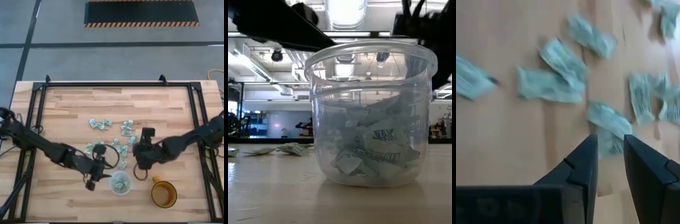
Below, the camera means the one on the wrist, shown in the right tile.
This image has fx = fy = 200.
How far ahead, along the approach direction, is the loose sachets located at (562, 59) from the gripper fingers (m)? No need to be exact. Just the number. 0.10
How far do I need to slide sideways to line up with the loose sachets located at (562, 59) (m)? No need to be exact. left: 0.04
